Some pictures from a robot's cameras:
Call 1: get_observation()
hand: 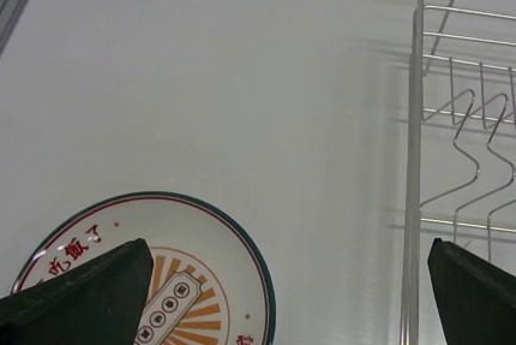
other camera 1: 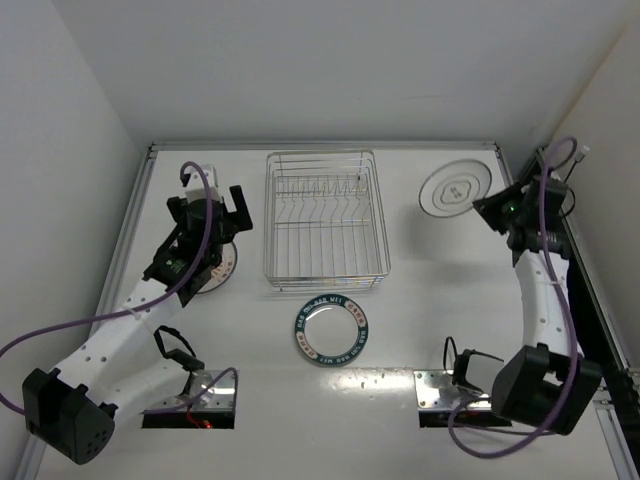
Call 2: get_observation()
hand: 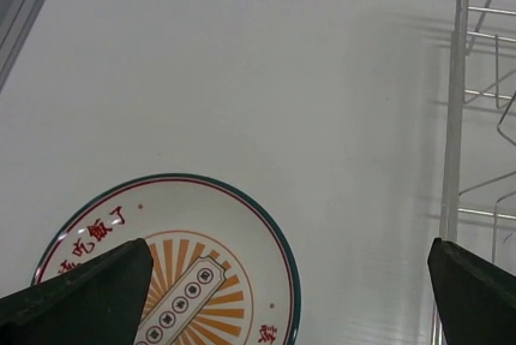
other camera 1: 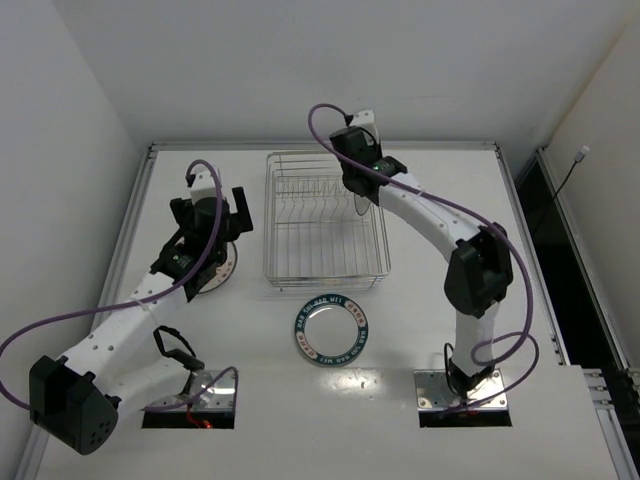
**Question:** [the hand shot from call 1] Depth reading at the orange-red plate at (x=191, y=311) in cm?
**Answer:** around 37.2 cm

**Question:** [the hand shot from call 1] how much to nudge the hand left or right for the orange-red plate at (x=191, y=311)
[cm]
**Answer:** 8.6 cm to the left

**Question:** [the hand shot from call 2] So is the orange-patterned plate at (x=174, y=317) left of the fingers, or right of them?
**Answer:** left

